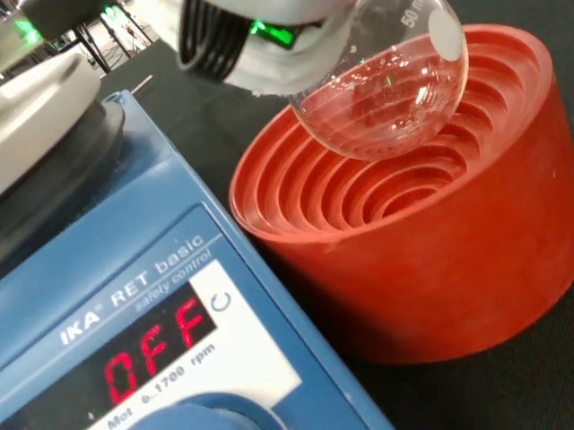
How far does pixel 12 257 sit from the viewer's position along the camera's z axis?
0.167 m

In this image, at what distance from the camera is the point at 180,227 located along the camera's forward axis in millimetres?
144

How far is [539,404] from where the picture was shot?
0.124 m

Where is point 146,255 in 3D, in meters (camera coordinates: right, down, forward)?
(-0.037, 0.010, 0.142)

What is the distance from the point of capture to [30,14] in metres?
0.190

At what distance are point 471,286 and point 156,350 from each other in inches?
2.93

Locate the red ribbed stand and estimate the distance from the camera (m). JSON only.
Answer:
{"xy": [421, 233], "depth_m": 0.120}

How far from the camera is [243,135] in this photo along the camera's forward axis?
321 millimetres

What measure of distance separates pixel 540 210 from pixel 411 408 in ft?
0.189

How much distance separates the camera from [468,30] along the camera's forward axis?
0.545 ft

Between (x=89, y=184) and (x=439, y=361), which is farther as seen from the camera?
(x=89, y=184)

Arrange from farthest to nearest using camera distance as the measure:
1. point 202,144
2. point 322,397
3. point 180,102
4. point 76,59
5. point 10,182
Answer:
point 180,102 → point 202,144 → point 76,59 → point 10,182 → point 322,397

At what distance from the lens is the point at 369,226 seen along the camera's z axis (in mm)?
121

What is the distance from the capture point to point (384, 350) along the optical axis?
0.485ft

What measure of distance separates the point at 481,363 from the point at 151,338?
0.081m

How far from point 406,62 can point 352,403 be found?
8.6cm

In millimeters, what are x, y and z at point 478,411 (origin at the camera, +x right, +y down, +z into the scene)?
(44, 46, 130)

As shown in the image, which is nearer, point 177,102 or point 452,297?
point 452,297
